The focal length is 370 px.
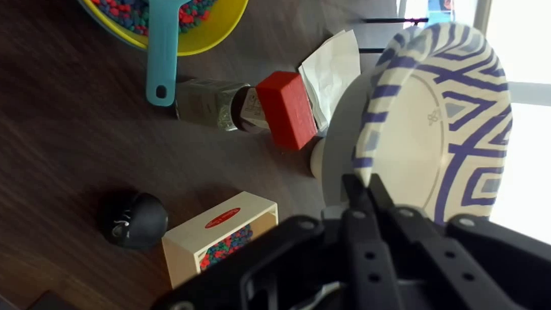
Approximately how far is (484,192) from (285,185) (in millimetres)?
379

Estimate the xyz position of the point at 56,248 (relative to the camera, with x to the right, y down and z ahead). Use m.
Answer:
(-0.199, 0.085, 0.353)

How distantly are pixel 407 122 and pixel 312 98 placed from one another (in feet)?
1.245

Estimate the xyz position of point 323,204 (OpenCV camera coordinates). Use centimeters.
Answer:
(9.1, 9.3, 69.6)

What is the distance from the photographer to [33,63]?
30.8 cm

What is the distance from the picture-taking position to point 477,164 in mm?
236

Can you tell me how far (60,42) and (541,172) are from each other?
3.350ft

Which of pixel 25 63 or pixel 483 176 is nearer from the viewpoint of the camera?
pixel 483 176

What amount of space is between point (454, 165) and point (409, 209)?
131 millimetres

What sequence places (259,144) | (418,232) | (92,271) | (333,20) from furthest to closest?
(333,20) > (259,144) > (92,271) > (418,232)

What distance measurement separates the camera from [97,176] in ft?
1.203

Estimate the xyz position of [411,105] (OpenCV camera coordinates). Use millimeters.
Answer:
(81, -30, 218)

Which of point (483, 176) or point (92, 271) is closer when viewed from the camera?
point (483, 176)

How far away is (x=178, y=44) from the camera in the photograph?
33.3 centimetres

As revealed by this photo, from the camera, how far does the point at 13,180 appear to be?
0.317 metres

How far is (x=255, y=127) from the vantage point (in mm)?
349

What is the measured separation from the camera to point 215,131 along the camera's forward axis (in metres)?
0.465

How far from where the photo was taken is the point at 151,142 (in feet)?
1.319

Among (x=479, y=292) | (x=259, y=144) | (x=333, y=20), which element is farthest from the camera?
(x=333, y=20)

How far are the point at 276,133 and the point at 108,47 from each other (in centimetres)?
17.4

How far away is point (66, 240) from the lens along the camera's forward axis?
0.358 meters

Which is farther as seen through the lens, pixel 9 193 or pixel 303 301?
pixel 9 193

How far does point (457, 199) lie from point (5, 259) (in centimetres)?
35.9
